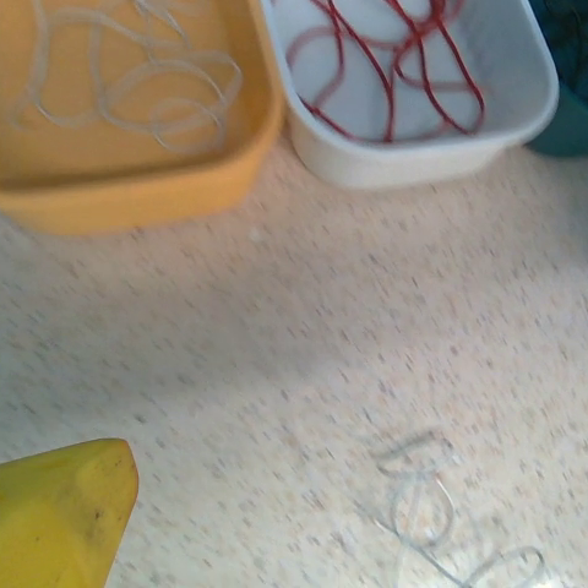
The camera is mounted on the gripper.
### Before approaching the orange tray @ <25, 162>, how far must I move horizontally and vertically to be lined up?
left 7 inches, up 1 inch

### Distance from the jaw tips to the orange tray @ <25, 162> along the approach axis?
8 inches

